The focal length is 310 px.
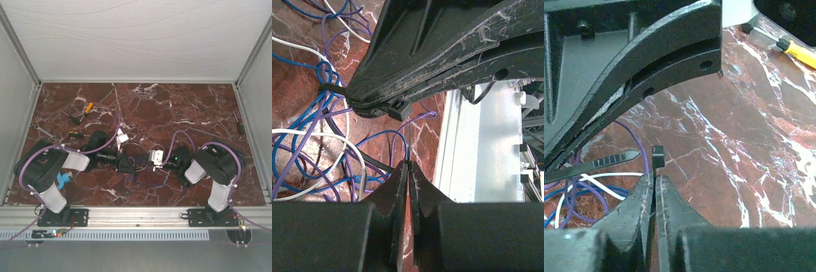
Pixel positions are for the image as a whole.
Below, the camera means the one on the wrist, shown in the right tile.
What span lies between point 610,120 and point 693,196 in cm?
12.0

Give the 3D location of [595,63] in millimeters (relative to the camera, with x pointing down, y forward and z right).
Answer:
(-33, 139, -38)

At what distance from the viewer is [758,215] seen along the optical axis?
266mm

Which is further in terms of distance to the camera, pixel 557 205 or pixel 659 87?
pixel 557 205

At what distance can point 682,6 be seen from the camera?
13.3 centimetres

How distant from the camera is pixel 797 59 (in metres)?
0.479

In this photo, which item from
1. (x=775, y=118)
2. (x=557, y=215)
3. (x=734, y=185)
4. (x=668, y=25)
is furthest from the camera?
(x=775, y=118)

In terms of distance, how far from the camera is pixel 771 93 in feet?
1.287

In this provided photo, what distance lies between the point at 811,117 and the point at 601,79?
0.335m

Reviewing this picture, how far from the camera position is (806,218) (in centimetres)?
28.8

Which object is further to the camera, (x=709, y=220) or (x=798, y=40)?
(x=709, y=220)

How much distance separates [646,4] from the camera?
132mm

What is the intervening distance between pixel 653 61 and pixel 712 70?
3.8cm

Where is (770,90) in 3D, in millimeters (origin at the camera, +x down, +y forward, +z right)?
(-56, 396, 112)

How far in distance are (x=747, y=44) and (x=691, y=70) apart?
31.1 cm

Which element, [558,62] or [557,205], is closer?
[558,62]

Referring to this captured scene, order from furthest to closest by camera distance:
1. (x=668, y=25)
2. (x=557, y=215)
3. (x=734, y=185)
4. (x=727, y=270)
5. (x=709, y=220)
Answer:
(x=734, y=185)
(x=709, y=220)
(x=557, y=215)
(x=668, y=25)
(x=727, y=270)

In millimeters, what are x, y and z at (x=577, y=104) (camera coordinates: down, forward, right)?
(-13, 133, -45)

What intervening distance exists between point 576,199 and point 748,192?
148mm

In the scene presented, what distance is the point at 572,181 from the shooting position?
0.687 feet

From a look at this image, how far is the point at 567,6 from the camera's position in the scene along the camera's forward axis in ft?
0.440

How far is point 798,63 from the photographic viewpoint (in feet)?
1.563

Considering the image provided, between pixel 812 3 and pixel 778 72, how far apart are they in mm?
307
